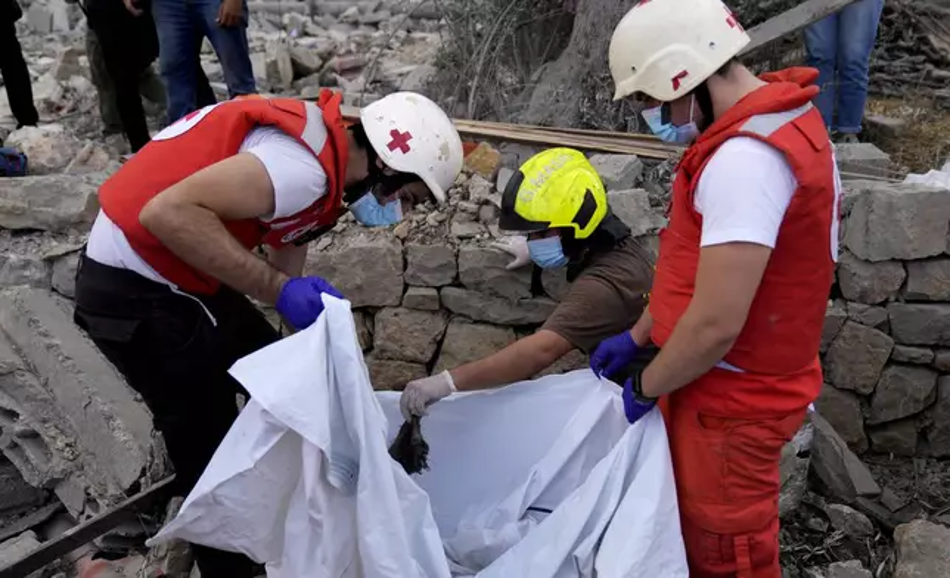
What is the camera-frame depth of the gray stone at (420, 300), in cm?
398.6
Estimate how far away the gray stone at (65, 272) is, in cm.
424.2
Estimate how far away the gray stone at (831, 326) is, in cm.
380.5
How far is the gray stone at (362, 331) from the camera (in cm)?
411.7
